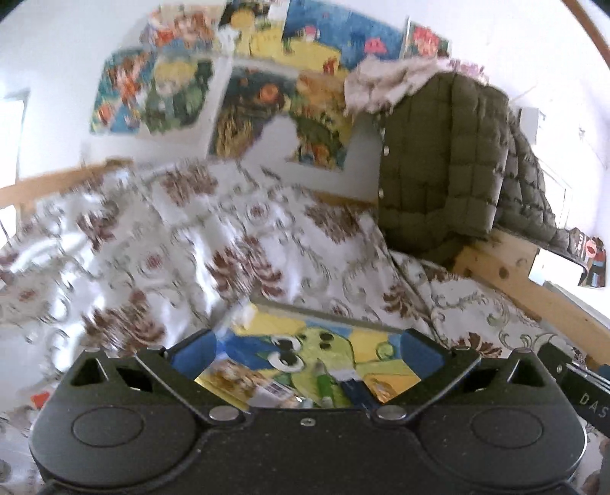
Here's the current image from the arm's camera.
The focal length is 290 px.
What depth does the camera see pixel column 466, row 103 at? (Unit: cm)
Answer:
around 62.7 cm
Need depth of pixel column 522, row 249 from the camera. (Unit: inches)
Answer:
around 20.9 in
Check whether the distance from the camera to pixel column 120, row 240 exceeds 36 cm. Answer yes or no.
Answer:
yes
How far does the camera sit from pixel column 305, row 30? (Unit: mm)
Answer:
around 854 mm
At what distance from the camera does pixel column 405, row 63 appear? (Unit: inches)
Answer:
around 29.8 in
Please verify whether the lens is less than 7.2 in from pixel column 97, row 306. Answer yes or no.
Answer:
no
